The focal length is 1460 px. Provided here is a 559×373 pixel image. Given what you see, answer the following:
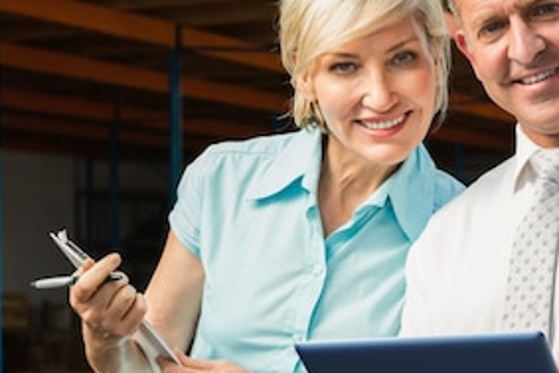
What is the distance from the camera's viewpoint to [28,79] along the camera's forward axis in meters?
9.75

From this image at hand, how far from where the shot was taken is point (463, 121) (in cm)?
1195

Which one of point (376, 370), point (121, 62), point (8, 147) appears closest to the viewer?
point (376, 370)

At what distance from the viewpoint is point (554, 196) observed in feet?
6.97

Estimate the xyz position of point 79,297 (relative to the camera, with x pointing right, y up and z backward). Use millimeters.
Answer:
(-313, -174, -2313)

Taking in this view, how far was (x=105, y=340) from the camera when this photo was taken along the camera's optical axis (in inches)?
95.6

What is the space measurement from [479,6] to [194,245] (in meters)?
0.73

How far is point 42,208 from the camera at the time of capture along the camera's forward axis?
15016mm

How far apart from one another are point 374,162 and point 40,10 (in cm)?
415

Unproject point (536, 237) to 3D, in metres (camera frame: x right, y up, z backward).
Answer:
(0.37, -0.07, -2.10)

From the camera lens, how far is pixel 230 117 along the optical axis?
12.1 meters

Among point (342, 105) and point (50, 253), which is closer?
point (342, 105)

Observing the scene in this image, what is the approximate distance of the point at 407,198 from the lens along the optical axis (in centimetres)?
249

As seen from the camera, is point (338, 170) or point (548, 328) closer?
point (548, 328)

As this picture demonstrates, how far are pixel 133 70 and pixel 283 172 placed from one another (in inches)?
262

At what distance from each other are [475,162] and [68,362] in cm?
751

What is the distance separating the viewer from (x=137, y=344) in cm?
248

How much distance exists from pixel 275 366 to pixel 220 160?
1.37 ft

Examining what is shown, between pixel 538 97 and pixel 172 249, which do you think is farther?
pixel 172 249

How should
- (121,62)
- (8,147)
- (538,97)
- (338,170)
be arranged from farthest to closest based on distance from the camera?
(8,147) → (121,62) → (338,170) → (538,97)

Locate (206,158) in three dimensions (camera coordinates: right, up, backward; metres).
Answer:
(-0.13, 0.05, -2.66)

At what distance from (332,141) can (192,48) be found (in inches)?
194

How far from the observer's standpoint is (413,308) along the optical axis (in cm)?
226
